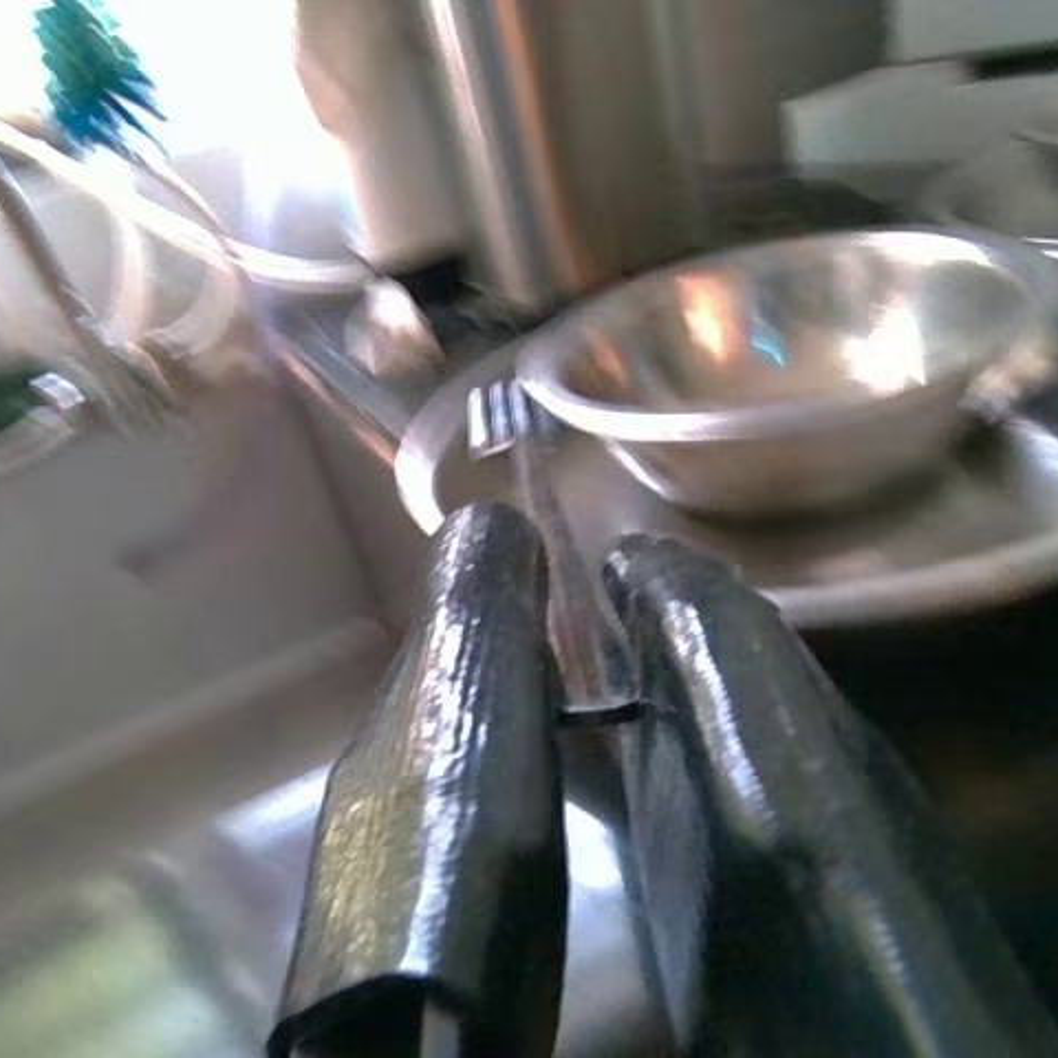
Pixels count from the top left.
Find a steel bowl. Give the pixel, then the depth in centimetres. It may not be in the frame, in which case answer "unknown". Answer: 799,364, 24.4 cm
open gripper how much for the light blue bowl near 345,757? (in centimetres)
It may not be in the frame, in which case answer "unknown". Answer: unknown
